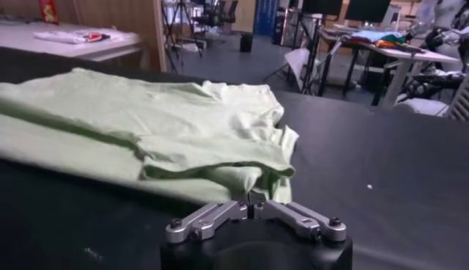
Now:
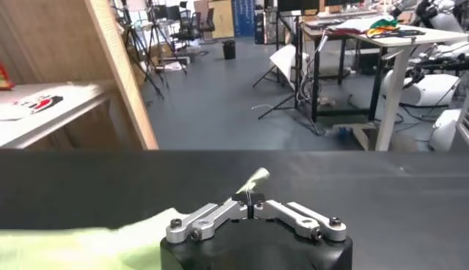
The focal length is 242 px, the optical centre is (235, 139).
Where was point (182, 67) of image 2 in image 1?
[198, 50]
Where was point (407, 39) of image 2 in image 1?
[408, 53]
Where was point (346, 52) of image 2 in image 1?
[355, 66]
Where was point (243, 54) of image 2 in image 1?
[259, 50]
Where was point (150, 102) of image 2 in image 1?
hidden
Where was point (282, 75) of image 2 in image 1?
[292, 74]
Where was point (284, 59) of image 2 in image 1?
[298, 58]
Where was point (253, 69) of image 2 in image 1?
[265, 65]
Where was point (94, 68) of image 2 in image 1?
[131, 23]
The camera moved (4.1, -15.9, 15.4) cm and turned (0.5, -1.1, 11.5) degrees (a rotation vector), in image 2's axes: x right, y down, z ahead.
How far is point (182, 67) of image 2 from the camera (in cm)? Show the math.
Match in image 1: (198, 50)
Lens distortion: small
With the camera's turn undone = (198, 50) rotated by (-0.5, 1.1, -11.5) degrees = (186, 61)
Disparity in y = 61 - 67 = -6 px, too small to triangulate
Depth ≈ 441.8 cm
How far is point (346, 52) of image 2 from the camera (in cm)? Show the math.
Match in image 1: (355, 66)
Lens distortion: small
With the camera's turn undone = (355, 66) rotated by (-0.5, 1.1, -11.5) degrees = (344, 45)
Disparity in y = 45 - 52 = -7 px, too small to triangulate
Depth ≈ 348.9 cm
